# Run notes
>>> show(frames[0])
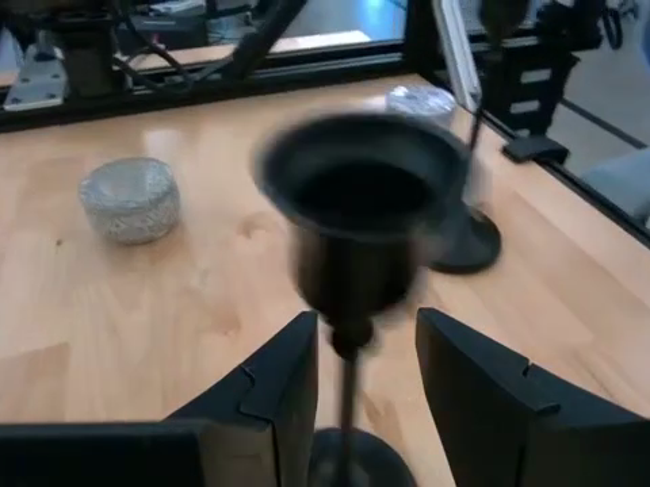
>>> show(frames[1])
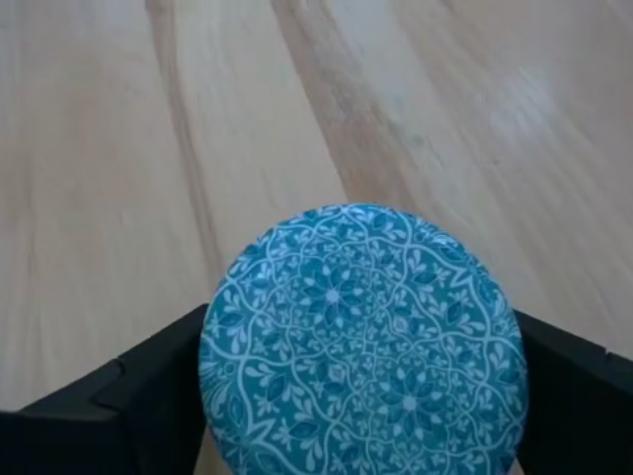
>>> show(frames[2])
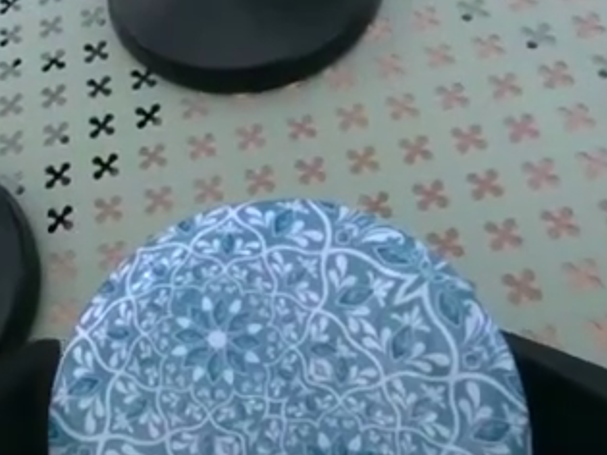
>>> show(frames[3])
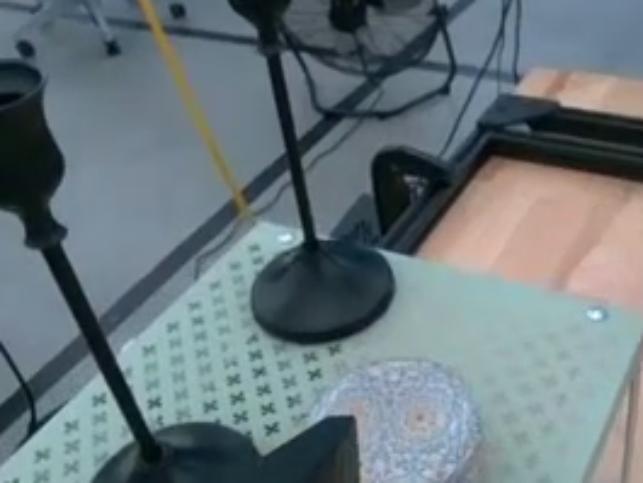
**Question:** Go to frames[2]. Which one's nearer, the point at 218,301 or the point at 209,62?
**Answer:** The point at 218,301.

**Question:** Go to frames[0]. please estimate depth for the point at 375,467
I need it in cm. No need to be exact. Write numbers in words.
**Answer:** Eighteen centimetres.

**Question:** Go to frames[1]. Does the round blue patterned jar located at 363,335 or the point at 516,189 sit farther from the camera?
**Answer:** The point at 516,189.

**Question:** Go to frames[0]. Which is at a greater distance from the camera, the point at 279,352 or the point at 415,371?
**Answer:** The point at 415,371.

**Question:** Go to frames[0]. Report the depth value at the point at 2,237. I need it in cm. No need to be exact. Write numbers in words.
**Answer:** Thirty-one centimetres.

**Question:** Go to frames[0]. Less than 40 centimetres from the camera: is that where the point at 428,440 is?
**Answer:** Yes.

